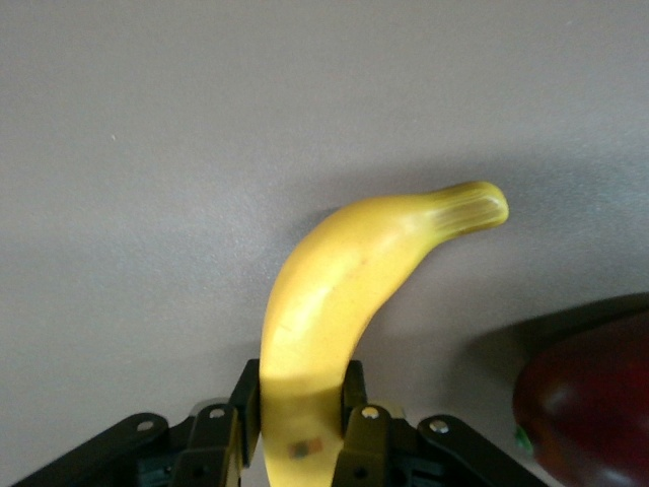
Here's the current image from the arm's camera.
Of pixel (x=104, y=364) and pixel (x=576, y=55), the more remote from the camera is pixel (x=104, y=364).
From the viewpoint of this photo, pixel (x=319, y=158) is 0.168 m away.
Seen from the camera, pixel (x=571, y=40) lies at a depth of 0.153 m.
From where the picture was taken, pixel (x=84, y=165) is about 0.182 m away.
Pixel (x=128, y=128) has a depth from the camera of 0.178 m.
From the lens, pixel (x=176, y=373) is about 0.183 m away.
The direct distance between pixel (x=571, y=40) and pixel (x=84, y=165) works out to 0.216 m.
